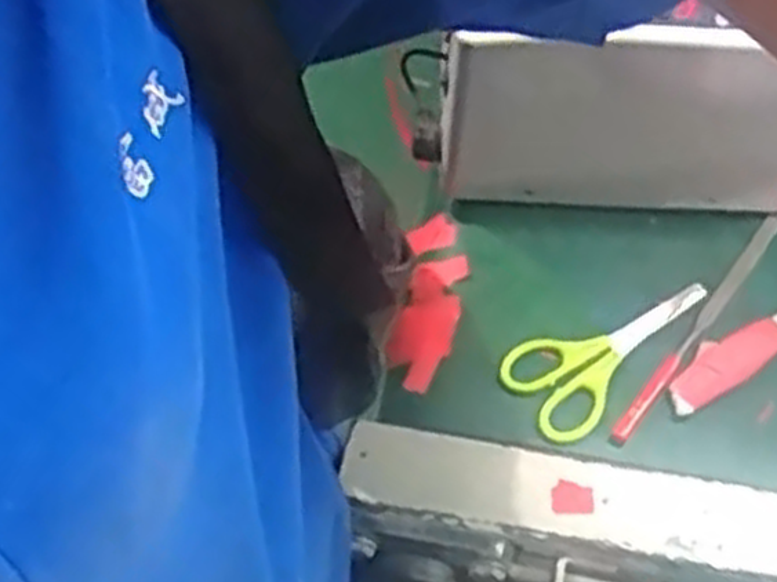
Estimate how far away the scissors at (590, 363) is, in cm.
61.8
